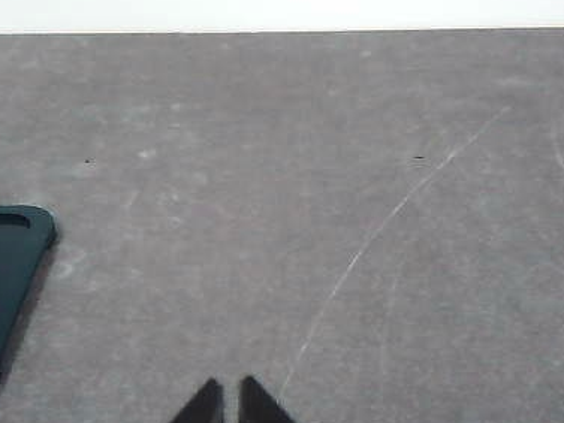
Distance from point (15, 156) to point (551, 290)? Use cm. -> 33.8 centimeters
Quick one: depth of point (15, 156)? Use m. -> 0.447 meters
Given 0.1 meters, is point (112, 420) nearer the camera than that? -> no
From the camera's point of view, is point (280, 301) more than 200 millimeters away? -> yes
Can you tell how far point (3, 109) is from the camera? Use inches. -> 20.1 inches
